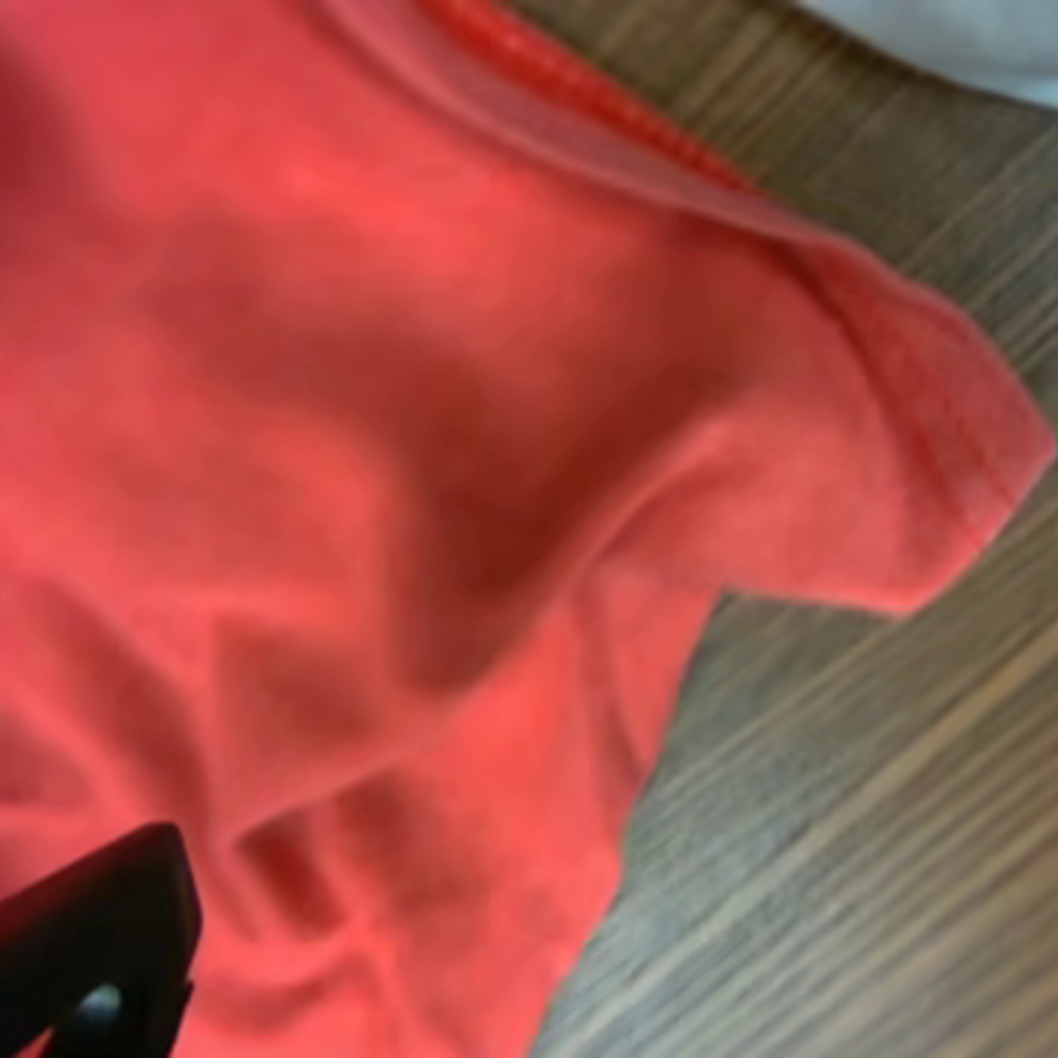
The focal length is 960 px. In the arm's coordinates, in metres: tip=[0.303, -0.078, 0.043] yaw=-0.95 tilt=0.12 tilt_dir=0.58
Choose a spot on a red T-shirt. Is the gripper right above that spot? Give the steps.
Red T-shirt: pixel (947, 471)
Going straight down, the gripper lands at: (668, 650)
Gap right in the picture ≈ 0.039 m
Gap up in the picture ≈ 0.029 m
Picture right, in the arm's axes = (cos(yaw), sin(yaw)) = (cos(-0.95), sin(-0.95)) = (0.582, -0.813)
Picture up, in the arm's axes = (-sin(yaw), cos(yaw)) = (0.813, 0.582)
Move = gap right × picture right + gap up × picture up = 0.039 × (0.582, -0.813) + 0.029 × (0.813, 0.582) = (0.046, -0.015) m
Target = tip + move = (0.303, -0.078) + (0.046, -0.015) = (0.349, -0.093) m
Length of the move = √(0.046² + (-0.015)²) = 0.048 m
Lined up (within 0.02 m)? 0.048 ≥ 0.02, so no
